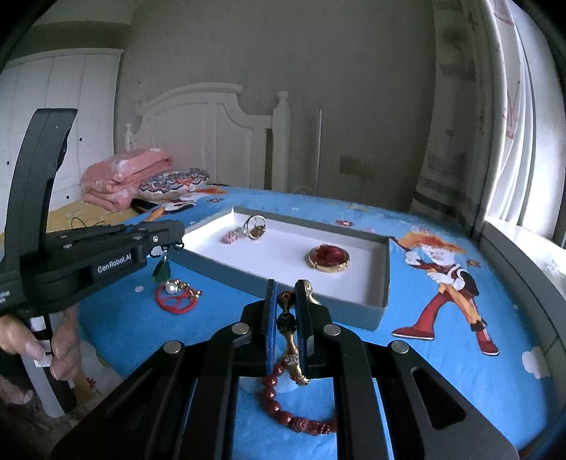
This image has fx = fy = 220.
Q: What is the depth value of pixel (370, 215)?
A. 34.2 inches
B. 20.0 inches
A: B. 20.0 inches
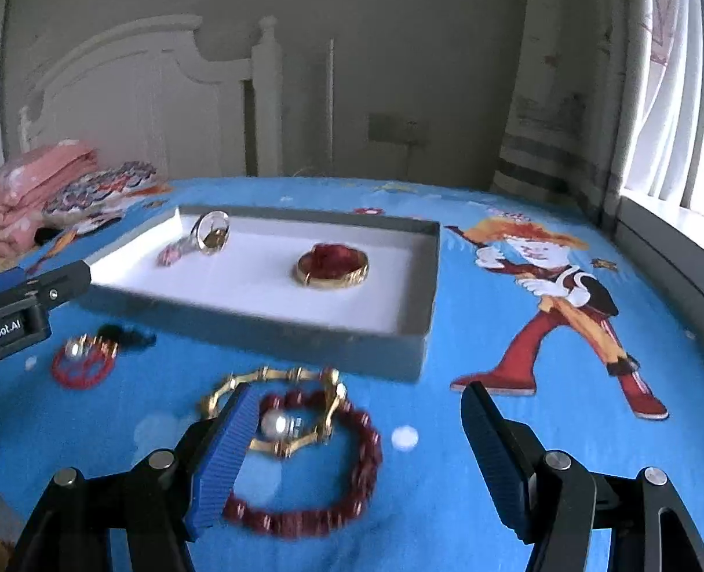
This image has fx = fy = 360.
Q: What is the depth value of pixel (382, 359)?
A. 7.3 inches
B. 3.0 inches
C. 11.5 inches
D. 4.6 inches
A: A. 7.3 inches
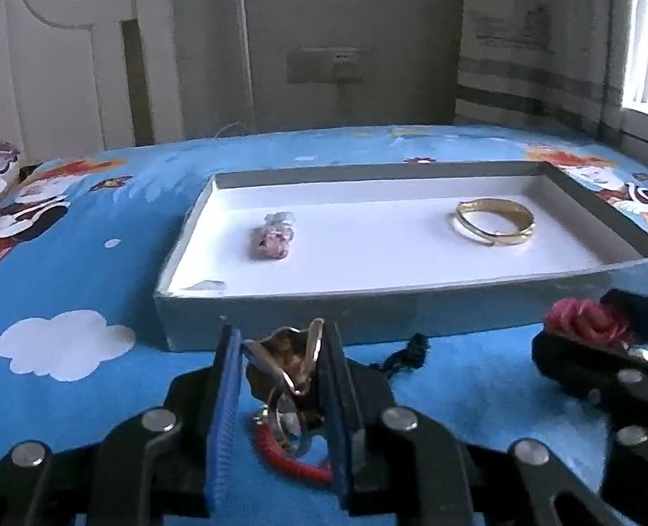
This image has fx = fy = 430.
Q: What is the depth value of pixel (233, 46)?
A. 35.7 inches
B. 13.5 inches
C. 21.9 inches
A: A. 35.7 inches
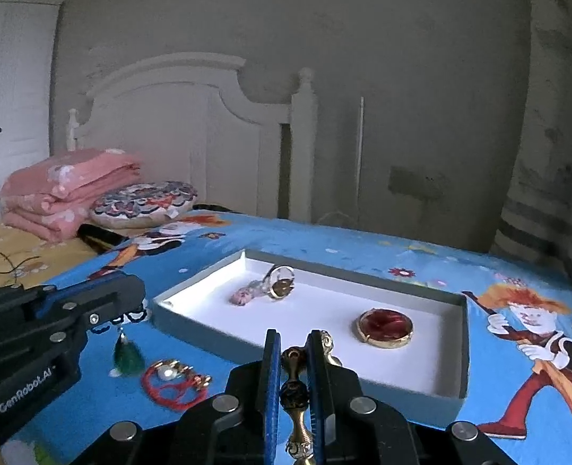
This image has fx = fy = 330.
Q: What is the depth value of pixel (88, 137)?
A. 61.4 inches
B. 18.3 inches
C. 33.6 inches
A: A. 61.4 inches
